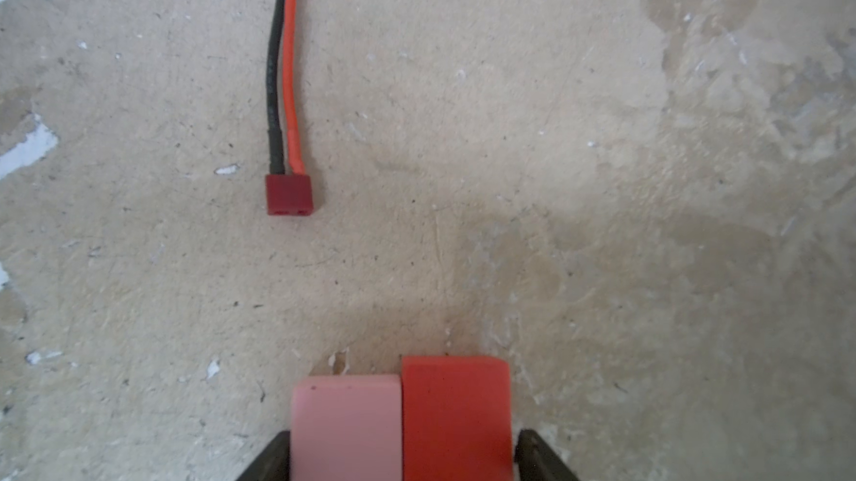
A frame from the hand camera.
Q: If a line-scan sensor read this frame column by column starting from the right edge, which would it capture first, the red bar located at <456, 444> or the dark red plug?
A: the red bar
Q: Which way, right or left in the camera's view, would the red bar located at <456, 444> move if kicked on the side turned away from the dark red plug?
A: left
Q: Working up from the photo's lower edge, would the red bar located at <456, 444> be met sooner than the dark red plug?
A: yes
